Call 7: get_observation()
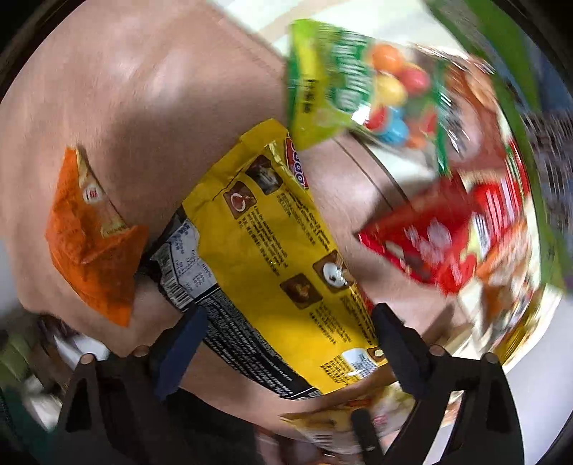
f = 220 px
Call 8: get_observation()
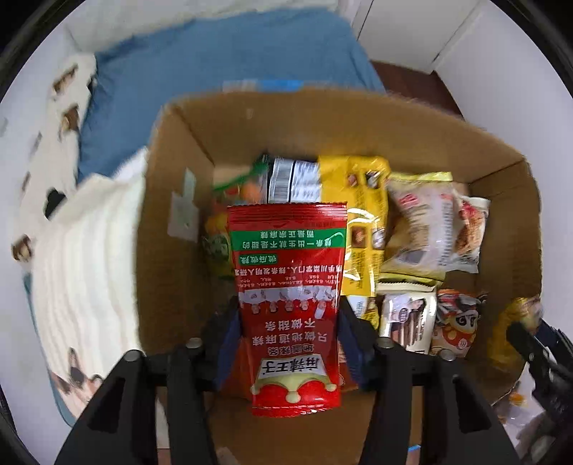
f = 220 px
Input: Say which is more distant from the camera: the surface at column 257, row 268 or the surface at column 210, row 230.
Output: The surface at column 210, row 230, by depth.
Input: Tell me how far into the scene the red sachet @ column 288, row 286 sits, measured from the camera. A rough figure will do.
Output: Approximately 10 cm.
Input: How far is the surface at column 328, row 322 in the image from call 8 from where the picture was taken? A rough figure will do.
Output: It's about 10 cm away.
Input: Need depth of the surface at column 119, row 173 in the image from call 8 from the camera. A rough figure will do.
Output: Roughly 28 cm.
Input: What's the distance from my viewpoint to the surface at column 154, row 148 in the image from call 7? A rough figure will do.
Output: I'd say 10 cm.
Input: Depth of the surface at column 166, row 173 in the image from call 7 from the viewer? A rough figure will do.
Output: 10 cm, roughly.
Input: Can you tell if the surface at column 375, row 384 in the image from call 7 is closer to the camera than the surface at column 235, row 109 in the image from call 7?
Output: No.
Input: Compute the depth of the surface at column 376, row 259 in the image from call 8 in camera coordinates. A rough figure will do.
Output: Its depth is about 16 cm.
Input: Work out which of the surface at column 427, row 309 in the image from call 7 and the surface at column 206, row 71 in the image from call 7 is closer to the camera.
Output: The surface at column 206, row 71 in the image from call 7 is closest.
